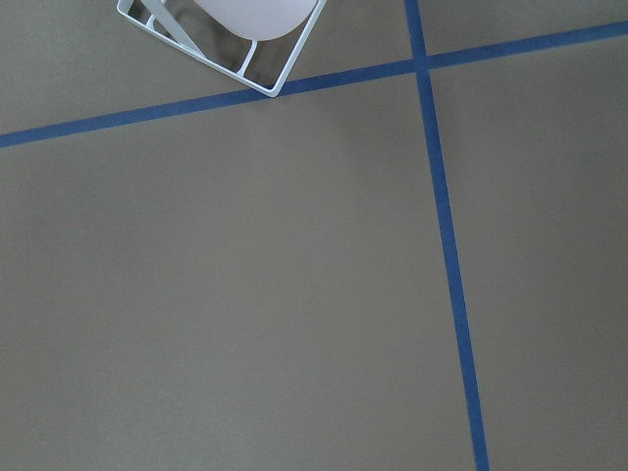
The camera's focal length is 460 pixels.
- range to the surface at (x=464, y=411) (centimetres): 34.5
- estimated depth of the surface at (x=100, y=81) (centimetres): 35.2
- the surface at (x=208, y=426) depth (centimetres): 35.7
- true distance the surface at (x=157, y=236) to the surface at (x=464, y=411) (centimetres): 27.0
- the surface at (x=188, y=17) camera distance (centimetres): 34.4
